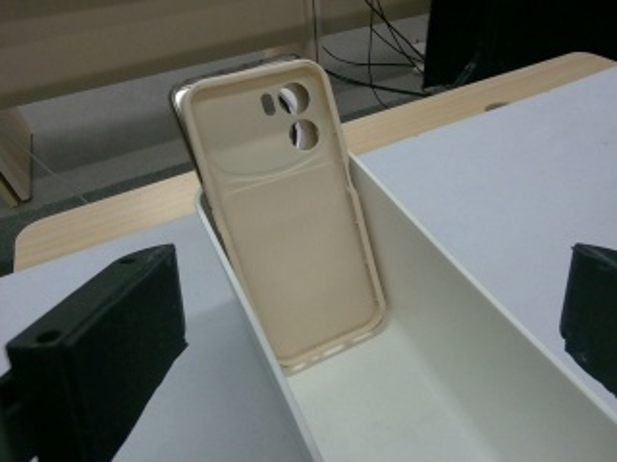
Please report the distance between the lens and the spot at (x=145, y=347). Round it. The depth of the spot at (x=145, y=347) is 0.08 meters.
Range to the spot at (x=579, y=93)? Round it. From where the picture was taken, the spot at (x=579, y=93) is about 0.49 meters away.
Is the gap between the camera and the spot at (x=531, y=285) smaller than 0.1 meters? no
